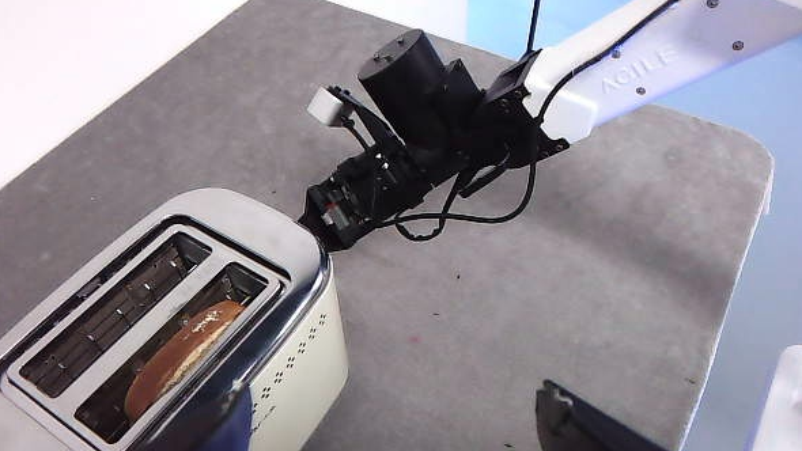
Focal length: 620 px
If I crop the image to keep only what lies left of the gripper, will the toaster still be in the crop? Yes
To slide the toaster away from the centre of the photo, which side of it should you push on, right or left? Right
